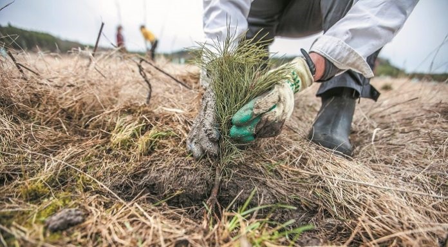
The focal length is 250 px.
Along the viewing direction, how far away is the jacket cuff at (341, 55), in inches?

Depth: 22.5 in.

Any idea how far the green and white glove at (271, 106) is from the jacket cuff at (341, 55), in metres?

The distance is about 0.234 m.

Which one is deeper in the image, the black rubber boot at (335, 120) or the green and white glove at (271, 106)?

The more distant is the black rubber boot.

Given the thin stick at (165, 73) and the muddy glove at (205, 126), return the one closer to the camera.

the muddy glove

